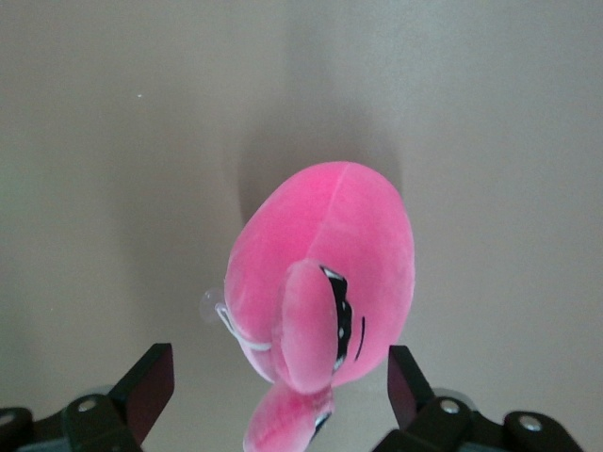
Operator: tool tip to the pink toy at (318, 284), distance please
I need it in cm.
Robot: approximately 4 centimetres
